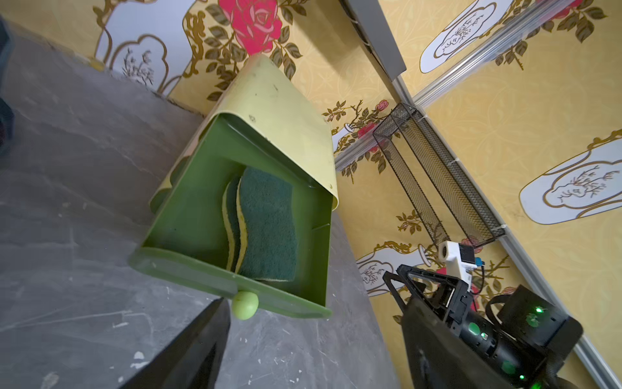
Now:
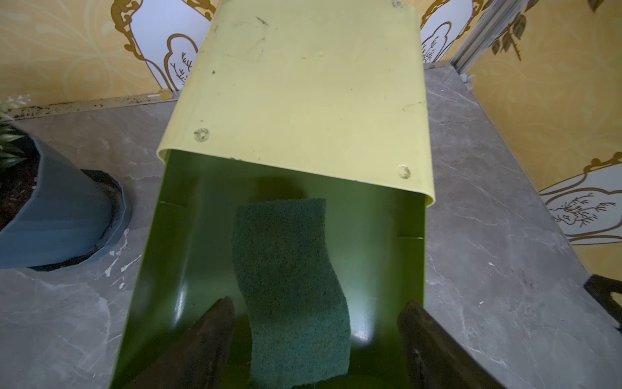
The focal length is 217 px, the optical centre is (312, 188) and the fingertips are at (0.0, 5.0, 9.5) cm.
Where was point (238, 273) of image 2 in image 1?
[245, 203]
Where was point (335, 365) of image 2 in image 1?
[289, 273]
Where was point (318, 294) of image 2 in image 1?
[286, 231]
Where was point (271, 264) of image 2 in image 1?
[266, 204]
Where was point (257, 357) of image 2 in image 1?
[250, 254]
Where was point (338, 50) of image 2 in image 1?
[306, 122]
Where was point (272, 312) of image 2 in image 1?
[263, 230]
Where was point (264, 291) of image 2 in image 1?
[260, 217]
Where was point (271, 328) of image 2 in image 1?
[261, 240]
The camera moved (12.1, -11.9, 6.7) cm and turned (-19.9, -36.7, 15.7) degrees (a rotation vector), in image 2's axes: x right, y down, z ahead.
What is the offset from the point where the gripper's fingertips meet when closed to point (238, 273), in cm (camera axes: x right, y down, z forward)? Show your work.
Match in image 1: (245, 203)
Lens distortion: small
Corrected for the turn = (245, 203) rotated by (19.9, 36.7, -15.7) degrees = (385, 122)
Shift in y = 122 - 273 = -151 px
Pixels from centre = 122 - 188 = -66 px
Depth = (focal length · move down - pixels from centre · move ahead) / shift = (217 · (-11.9) - (-66) · 6.7) / (-151) = (-2582.3 - (-442.2)) / (-151) = -2140.1 / (-151) = 14.2 cm
Right of the camera ≈ -4.8 cm
Down from the camera ≈ 5.2 cm
Offset = (right, down, depth) - fingertips = (-4.8, 5.2, 14.2) - (0.0, 5.0, 9.5) = (-4.8, 0.2, 4.7) cm
Between the fingers? no
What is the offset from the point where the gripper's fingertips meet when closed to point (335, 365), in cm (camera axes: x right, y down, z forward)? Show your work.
Match in image 1: (289, 273)
Lens distortion: small
Corrected for the turn = (289, 273) rotated by (19.9, 36.7, -15.7) degrees = (453, 182)
Shift in y = 182 - 365 = -183 px
Pixels from centre = 182 - 188 = -6 px
Depth = (focal length · move down - pixels from centre · move ahead) / shift = (217 · (-11.9) - (-6) · 6.7) / (-183) = (-2582.3 - (-40.2)) / (-183) = -2542.1 / (-183) = 13.9 cm
Right of the camera ≈ 1.4 cm
Down from the camera ≈ 10.6 cm
Offset = (right, down, depth) - fingertips = (1.4, 10.6, 13.9) - (0.0, 5.0, 9.5) = (1.4, 5.6, 4.4) cm
Between the fingers? no
